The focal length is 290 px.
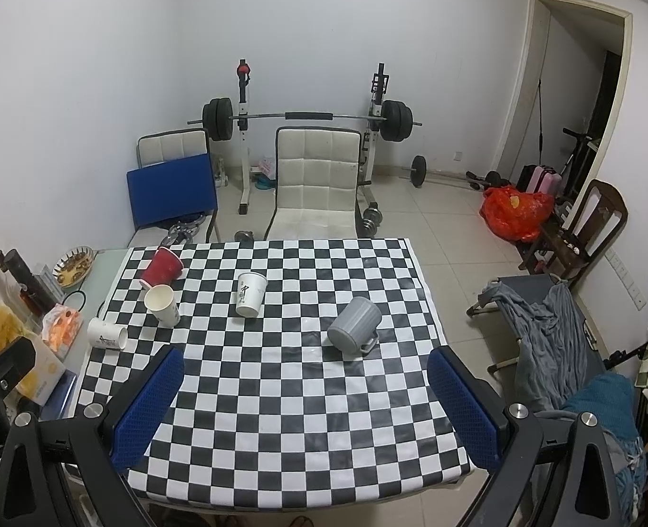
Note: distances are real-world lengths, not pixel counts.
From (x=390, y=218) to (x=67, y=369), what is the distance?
216.0cm

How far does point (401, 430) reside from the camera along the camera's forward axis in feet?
1.64

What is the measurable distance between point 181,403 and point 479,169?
3257 millimetres

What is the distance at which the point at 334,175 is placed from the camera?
1373 millimetres

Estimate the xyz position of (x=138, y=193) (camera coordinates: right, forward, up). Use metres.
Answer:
(-0.924, 1.221, 0.354)

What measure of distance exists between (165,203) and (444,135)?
7.992 feet

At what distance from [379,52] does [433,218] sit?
1.43 m

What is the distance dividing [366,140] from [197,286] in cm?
196.9

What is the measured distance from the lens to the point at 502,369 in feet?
4.40

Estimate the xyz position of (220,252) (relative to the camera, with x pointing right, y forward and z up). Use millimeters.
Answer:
(-296, 805, 31)

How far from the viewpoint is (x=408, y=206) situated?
2.35m

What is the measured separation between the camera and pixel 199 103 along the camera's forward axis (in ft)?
6.37

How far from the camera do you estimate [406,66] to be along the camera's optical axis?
194.0 centimetres

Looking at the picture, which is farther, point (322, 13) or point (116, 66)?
point (322, 13)

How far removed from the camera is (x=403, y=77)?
2.01 meters

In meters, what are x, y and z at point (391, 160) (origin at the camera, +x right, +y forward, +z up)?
(0.643, 2.596, 0.967)

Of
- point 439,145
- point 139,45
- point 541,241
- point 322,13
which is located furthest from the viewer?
point 439,145

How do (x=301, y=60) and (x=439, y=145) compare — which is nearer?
(x=301, y=60)

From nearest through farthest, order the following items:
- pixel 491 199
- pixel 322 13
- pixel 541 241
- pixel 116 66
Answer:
pixel 116 66 < pixel 322 13 < pixel 541 241 < pixel 491 199

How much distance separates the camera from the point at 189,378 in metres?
0.54

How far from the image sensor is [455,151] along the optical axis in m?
2.57

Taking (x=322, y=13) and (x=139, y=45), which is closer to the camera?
(x=139, y=45)

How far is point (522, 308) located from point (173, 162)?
1.95 metres
